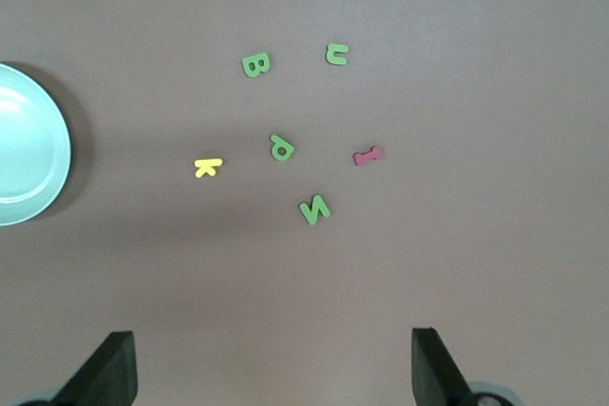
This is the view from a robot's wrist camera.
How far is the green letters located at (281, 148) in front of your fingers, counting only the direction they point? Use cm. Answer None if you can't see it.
Roughly 41.9 cm.

